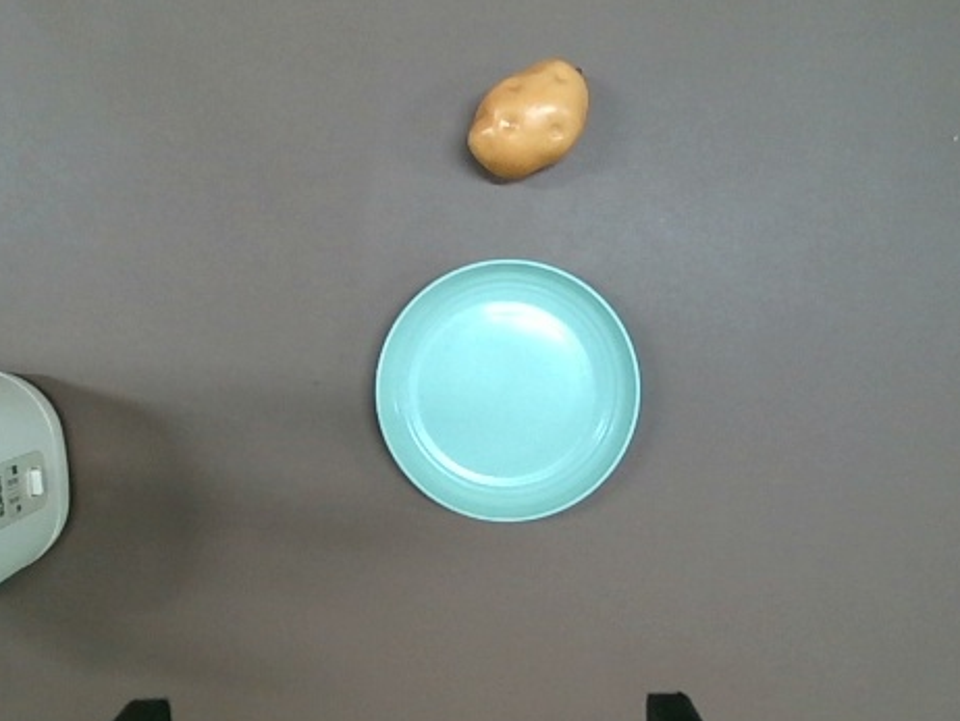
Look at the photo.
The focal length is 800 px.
Set the gripper width for the potato: how wide is it?
9.2 cm
To pick up the green plate, how wide is it across?
19.8 cm
depth from camera for the green plate
61.7 cm
How much distance separates the camera from the potato?
54.8 cm
